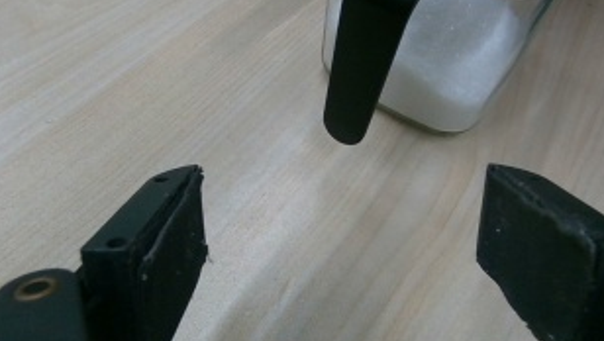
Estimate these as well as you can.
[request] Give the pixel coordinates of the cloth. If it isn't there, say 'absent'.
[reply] absent
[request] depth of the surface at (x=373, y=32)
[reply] About 11.4 centimeters.
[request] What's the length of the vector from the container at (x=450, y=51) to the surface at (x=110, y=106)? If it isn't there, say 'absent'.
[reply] About 13.1 centimeters.
